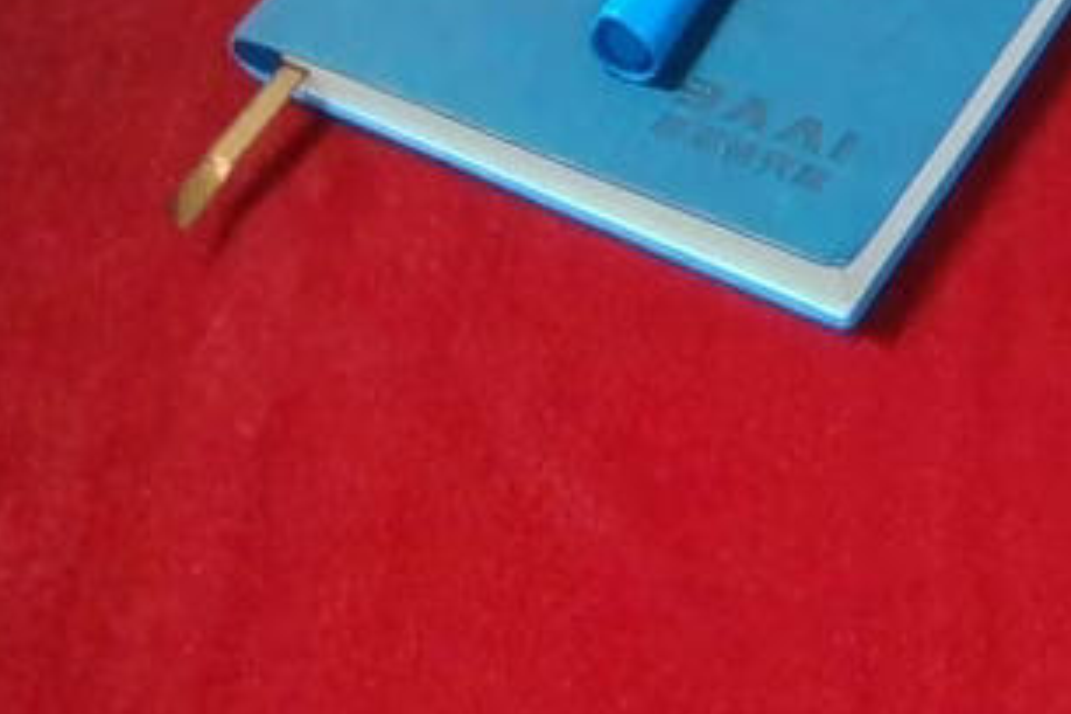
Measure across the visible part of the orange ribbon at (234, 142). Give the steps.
Real size ≈ 4.4 cm
Opposite edges: (176, 219), (295, 63)
Apparent size = √((295 - 176)² + (219 - 63)²) = 196 px
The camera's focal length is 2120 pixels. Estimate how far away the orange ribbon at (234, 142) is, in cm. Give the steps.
Distance from the camera = focal length · real size / apparent size = 2120 · 4.4 / 196 = 47.6 cm
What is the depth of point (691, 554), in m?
0.431
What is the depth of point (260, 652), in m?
0.425
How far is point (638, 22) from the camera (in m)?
0.455
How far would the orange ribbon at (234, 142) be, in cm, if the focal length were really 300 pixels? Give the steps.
Distance from the camera = focal length · real size / apparent size = 300 · 4.4 / 196 = 6.7 cm
